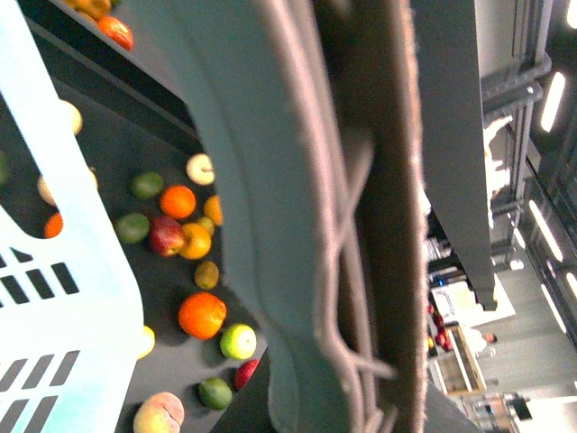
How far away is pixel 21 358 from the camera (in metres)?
0.229

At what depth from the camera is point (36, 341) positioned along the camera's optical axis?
0.233 metres

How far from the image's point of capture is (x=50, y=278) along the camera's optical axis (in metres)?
0.225

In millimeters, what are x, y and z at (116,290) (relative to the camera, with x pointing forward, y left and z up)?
(231, 111, -46)

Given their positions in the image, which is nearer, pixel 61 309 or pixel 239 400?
pixel 239 400

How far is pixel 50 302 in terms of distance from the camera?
24.1cm

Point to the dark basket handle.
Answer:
(369, 181)

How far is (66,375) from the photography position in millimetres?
216

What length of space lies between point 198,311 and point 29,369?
1.640 feet

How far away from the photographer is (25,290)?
0.245 meters

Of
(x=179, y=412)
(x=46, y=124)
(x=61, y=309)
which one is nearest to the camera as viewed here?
(x=46, y=124)

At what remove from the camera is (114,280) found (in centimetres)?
22.7

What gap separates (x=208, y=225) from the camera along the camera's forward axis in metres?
0.888

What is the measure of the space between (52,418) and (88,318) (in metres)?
0.058

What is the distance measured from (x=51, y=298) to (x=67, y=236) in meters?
0.064

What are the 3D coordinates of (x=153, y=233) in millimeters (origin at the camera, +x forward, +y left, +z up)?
(713, 266, -25)

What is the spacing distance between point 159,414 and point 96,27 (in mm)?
734

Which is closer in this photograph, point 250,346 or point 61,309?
point 61,309
